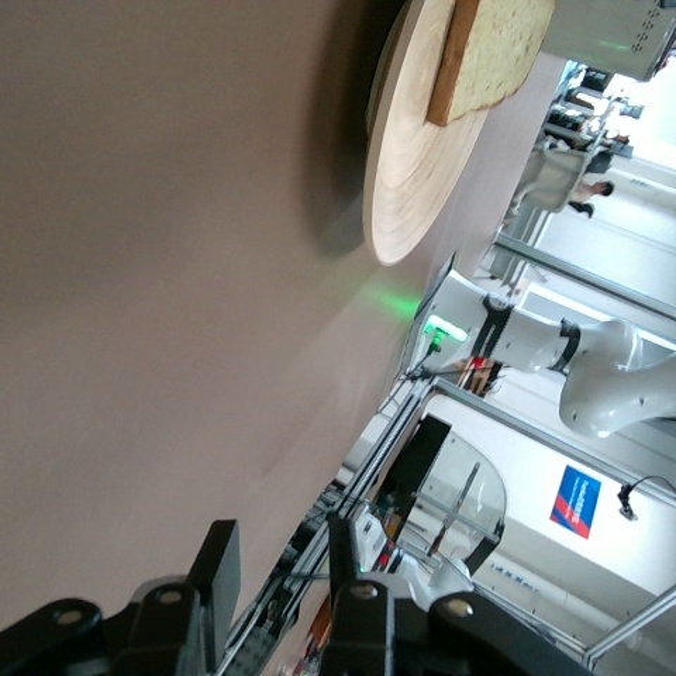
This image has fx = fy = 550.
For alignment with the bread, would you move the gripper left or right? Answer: right
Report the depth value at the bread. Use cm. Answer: 43.9
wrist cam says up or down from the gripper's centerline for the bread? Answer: up
